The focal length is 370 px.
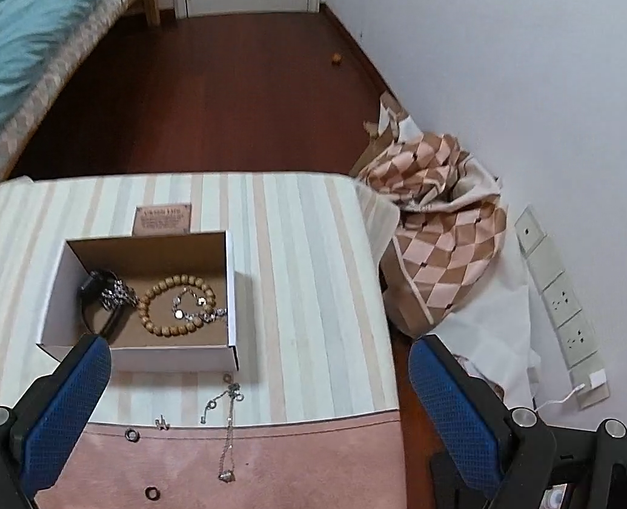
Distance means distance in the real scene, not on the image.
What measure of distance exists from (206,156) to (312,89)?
595mm

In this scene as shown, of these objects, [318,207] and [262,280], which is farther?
[318,207]

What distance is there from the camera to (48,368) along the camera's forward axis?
1.009 ft

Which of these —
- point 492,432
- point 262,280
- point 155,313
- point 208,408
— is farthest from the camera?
point 262,280

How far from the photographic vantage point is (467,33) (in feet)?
2.645

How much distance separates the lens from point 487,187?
75.6 cm

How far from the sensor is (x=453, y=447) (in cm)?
8.2

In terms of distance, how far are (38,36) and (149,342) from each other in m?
0.808

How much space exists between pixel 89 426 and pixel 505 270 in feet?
2.632

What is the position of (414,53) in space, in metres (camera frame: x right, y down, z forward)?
(0.372, -0.681, 1.128)

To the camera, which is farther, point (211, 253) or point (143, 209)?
point (143, 209)

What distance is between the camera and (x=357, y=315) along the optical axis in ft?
1.294

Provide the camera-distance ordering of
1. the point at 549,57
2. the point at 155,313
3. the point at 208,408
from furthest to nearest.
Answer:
the point at 549,57, the point at 155,313, the point at 208,408

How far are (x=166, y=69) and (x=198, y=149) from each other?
0.660 metres

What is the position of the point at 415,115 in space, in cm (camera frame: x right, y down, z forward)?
(37.2, -47.9, 121.9)

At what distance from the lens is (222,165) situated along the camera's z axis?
1.150 metres

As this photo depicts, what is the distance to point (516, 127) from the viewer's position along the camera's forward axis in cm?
72.3

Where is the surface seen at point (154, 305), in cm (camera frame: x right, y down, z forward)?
(-16.7, 5.6, 36.8)

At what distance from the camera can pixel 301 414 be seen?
327 millimetres

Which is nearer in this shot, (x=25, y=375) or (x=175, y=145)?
(x=25, y=375)

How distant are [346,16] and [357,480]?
6.748 feet

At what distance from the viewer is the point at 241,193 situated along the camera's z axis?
0.476 m

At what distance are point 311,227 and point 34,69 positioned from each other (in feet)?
2.409
